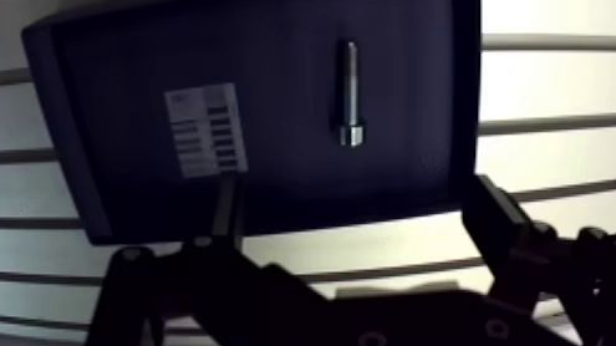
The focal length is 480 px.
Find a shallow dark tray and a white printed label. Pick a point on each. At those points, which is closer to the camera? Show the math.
Shallow dark tray: pixel (243, 1), depth ≈ 21.6 cm
White printed label: pixel (208, 130), depth ≈ 24.4 cm
Comparison: 21.6 < 24.4
Closer to the camera: shallow dark tray
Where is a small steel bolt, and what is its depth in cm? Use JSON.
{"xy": [347, 93], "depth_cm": 22.6}
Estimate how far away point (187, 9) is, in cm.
21.7
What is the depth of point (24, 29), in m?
0.196
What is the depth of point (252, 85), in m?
0.233
